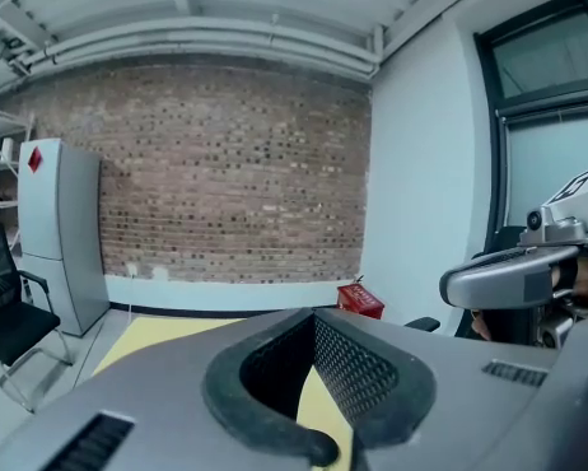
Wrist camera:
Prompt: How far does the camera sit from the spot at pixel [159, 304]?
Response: 166.8 cm.

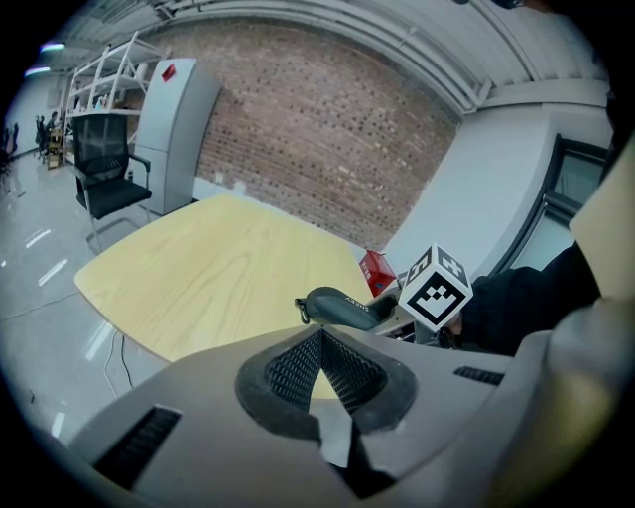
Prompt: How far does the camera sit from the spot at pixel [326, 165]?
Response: 145.1 cm.

